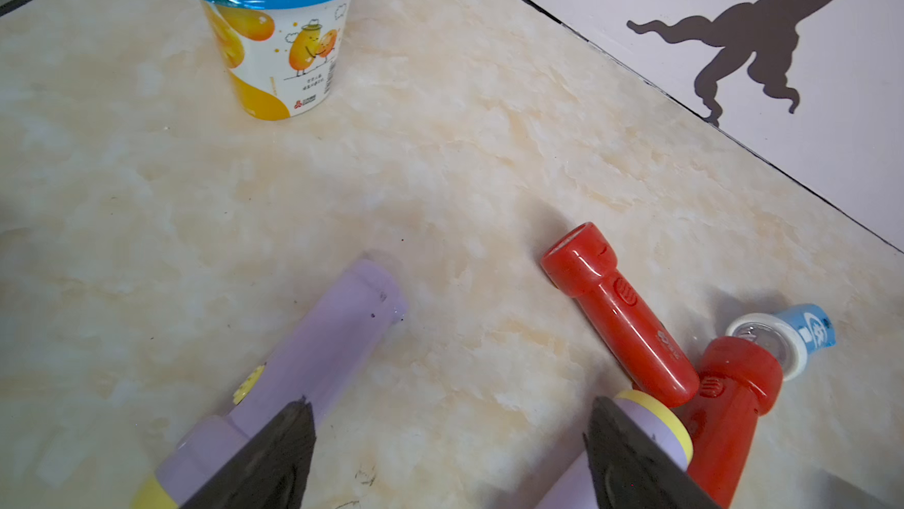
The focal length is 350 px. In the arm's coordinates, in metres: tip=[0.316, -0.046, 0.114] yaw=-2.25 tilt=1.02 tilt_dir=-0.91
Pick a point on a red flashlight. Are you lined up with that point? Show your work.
Red flashlight: at (580, 261)
Spot straight below the gripper: (375, 428)
Error right in the image: about 0.118 m
Error up in the image: about 0.088 m
Image right, in the arm's axes = (cos(yaw), sin(yaw)) = (cos(-2.25), sin(-2.25)) = (-0.628, -0.778)
Image up, in the arm's axes = (-sin(yaw), cos(yaw)) = (0.778, -0.628)
Move = error right * image right + error up * image up = 0.118 * (-0.628, -0.778) + 0.088 * (0.778, -0.628) = (-0.006, -0.147) m
Goal = tip + move = (0.316, -0.046) + (-0.006, -0.147) = (0.310, -0.193) m
Distance to move = sqrt((-0.006)^2 + (-0.147)^2) = 0.147 m
Lined up (within 0.02 m)? 0.147 >= 0.02, so no
